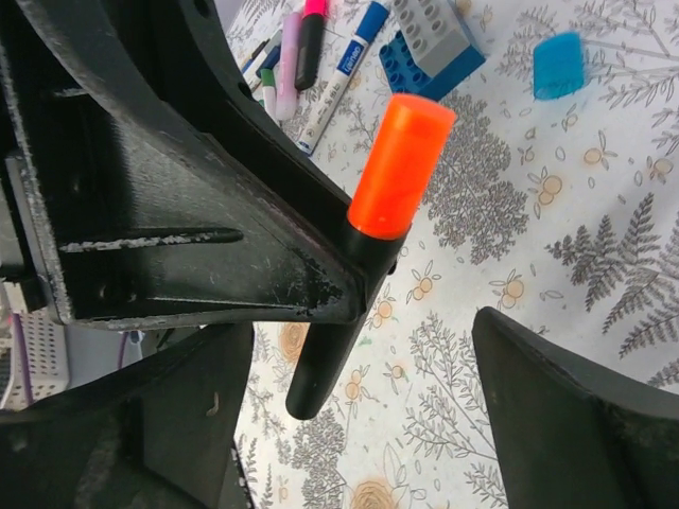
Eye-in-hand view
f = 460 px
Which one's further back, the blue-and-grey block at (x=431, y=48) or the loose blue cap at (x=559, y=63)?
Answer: the blue-and-grey block
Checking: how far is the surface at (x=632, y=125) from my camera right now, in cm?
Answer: 22.0 cm
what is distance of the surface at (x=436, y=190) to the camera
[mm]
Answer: 304 mm
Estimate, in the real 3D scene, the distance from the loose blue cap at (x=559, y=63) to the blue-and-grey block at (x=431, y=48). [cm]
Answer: 7.8 cm
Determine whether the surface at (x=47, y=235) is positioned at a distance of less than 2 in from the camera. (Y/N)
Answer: N
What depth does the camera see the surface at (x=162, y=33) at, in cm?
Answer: 15.4 cm
